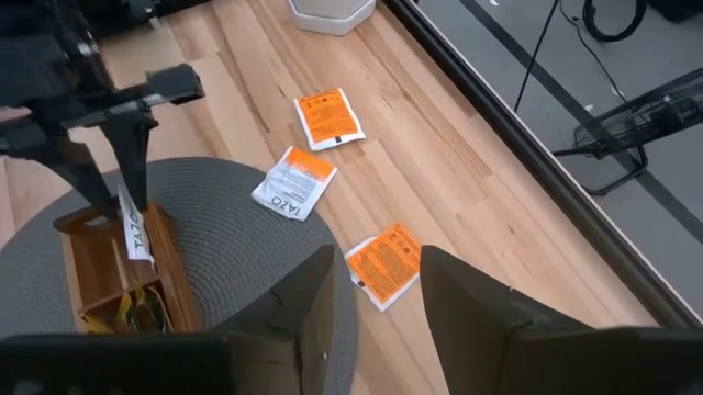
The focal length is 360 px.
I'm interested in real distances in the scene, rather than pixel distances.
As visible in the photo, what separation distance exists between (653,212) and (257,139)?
5.081 ft

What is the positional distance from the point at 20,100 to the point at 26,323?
0.24 meters

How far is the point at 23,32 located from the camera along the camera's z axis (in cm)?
23.6

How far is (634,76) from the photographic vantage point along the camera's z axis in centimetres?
157.6

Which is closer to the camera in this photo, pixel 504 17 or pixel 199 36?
pixel 199 36

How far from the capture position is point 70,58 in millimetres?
216

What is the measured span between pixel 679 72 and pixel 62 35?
2.21 metres

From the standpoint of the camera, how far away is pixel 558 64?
1.61 m

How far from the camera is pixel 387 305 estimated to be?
341mm

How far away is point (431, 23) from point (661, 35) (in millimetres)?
1908

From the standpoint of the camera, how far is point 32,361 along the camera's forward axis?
0.03 metres

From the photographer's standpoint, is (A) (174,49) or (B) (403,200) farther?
(A) (174,49)

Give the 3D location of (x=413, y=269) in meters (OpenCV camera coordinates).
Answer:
(0.065, 0.069, 0.355)

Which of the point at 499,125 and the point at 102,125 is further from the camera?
the point at 499,125

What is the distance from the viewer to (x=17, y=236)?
14.33 inches

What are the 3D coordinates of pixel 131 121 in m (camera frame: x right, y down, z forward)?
(-0.163, -0.060, 0.265)

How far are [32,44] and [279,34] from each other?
335 mm

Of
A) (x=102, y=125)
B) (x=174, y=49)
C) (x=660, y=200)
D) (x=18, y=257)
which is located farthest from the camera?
(x=660, y=200)

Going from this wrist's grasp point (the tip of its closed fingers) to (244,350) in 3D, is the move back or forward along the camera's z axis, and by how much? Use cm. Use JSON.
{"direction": "back", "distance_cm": 7.5}

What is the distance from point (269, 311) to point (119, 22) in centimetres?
57.1

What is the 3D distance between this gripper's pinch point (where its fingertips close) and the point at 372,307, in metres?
0.25

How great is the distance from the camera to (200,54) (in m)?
0.47

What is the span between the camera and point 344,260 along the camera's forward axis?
358 millimetres

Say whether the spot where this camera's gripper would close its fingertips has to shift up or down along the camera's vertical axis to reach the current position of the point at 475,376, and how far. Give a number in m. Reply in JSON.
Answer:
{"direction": "down", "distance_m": 0.018}

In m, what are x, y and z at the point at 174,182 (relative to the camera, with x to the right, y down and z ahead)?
(-0.193, -0.020, 0.392)

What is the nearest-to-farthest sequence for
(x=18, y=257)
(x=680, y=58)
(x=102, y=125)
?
(x=102, y=125) → (x=18, y=257) → (x=680, y=58)

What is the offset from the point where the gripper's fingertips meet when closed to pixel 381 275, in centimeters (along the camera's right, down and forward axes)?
(2.3, 5.6, 24.3)
